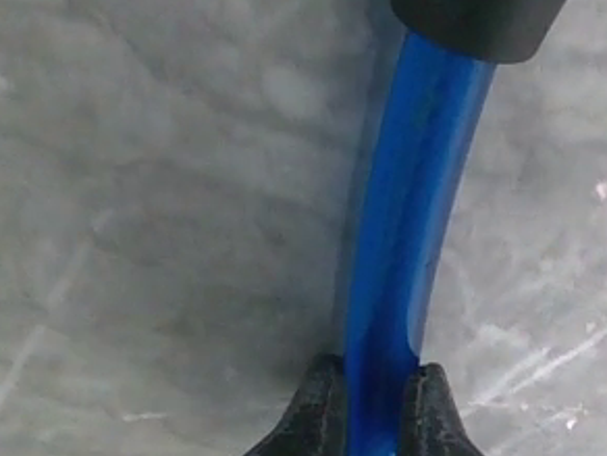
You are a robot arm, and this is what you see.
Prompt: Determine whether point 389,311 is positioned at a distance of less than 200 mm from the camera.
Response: Yes.

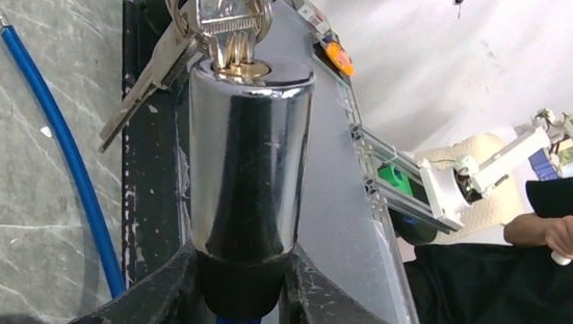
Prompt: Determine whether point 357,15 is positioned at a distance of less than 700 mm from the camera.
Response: No.

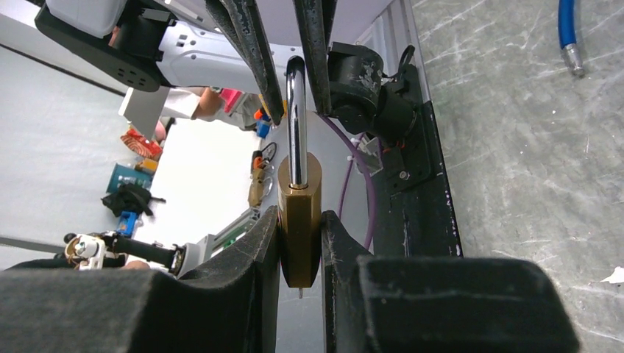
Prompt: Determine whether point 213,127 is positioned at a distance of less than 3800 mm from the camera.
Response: Yes.

